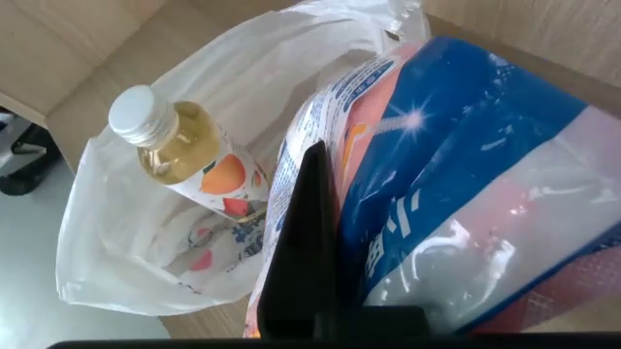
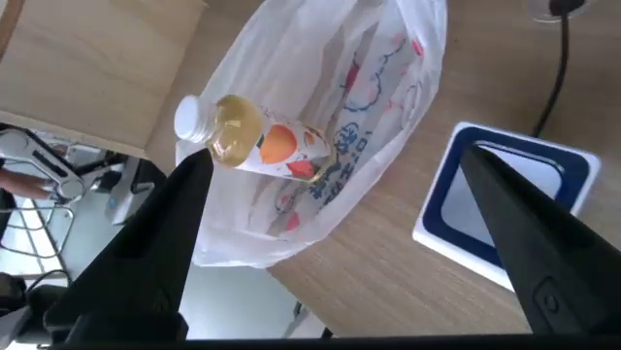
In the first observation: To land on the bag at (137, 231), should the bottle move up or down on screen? down
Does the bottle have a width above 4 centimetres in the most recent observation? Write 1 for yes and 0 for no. 1
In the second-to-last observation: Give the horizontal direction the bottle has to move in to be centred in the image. right
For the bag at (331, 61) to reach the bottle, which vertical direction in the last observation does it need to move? down
